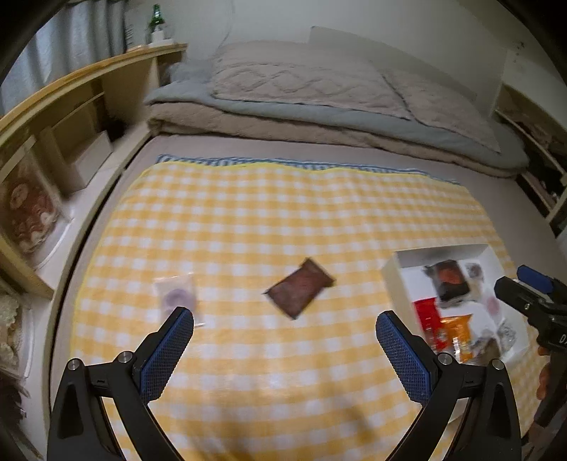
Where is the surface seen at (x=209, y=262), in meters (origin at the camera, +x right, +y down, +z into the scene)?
(-0.095, 0.019, 0.289)

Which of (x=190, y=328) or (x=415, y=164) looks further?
(x=415, y=164)

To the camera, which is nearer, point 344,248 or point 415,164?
point 344,248

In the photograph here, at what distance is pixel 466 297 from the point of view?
280 mm

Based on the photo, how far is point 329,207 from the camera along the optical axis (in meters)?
0.39

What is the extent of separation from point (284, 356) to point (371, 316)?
12.8cm

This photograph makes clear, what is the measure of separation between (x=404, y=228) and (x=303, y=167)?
9.67 inches

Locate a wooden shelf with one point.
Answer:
(71, 106)

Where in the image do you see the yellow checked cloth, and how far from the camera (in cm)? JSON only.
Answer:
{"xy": [269, 220], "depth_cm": 35.6}

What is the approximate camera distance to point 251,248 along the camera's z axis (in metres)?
0.32

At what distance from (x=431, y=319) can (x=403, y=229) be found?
0.598 feet

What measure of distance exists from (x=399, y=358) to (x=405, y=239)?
1.111ft

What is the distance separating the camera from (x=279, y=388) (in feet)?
0.68

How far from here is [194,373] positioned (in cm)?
20.0

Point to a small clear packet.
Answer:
(176,297)

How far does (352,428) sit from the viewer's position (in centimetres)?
18.1

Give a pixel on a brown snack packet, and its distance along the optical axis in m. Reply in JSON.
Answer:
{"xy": [300, 293], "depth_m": 0.280}

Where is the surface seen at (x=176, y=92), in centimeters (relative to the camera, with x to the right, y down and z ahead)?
(-28.0, -42.0, 45.0)

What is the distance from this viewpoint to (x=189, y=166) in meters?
0.40

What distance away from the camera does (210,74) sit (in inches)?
20.53

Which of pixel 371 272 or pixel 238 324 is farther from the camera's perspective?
pixel 371 272
